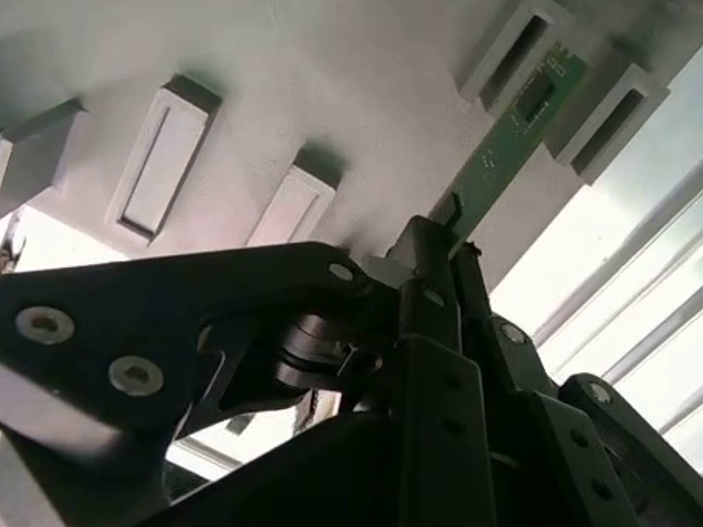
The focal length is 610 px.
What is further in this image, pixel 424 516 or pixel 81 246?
pixel 81 246

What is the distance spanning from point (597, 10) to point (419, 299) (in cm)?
12.4

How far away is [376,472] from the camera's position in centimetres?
7.9

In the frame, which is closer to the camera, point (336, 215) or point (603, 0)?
point (603, 0)

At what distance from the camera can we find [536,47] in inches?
6.86

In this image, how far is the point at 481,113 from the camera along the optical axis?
20.3 cm

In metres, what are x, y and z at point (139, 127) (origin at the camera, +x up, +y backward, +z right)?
(0.047, -0.218, -0.073)

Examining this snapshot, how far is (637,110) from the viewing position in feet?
0.58

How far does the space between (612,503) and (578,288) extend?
0.17m

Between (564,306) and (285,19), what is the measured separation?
0.493 ft

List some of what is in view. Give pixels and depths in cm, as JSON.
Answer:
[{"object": "fixture plate", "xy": [368, 20], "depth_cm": 19.4}]

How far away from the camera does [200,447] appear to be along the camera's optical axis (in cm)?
30.6

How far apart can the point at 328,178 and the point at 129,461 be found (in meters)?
0.16

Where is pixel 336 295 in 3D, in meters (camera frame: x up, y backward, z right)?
(-0.006, -0.111, -0.003)

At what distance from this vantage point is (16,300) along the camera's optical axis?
3.10 inches

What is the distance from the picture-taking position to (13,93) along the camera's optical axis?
0.22 metres

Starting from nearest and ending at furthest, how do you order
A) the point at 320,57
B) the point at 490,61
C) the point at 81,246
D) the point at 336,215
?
the point at 490,61 → the point at 320,57 → the point at 336,215 → the point at 81,246

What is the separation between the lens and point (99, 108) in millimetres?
217
